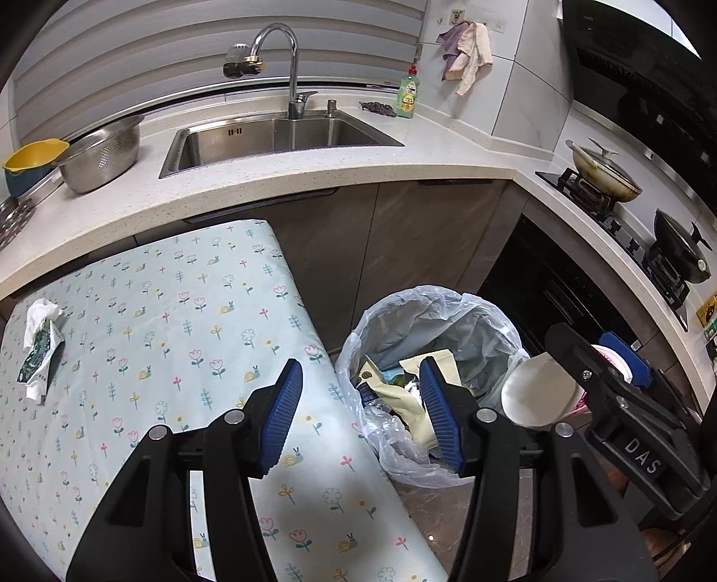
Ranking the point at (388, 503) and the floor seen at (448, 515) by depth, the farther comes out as the floor seen at (448, 515).
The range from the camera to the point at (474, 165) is 62.8 cm.
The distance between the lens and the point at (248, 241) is 40.3 cm.
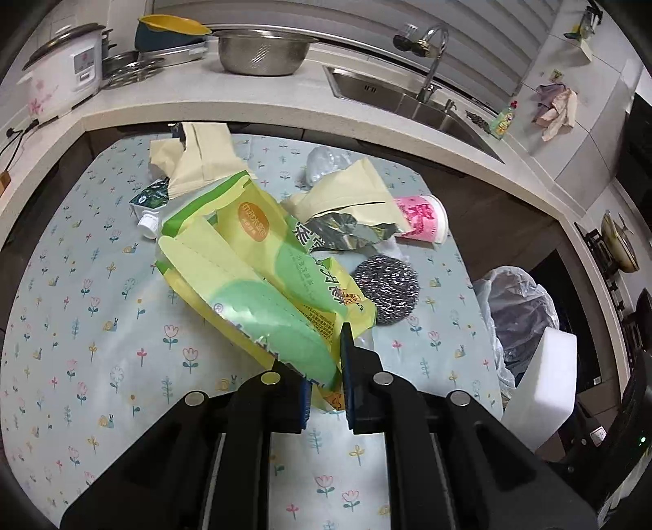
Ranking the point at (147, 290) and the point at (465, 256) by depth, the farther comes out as the point at (465, 256).
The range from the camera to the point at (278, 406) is 7.0 cm.
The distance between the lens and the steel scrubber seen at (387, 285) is 24.6 cm.
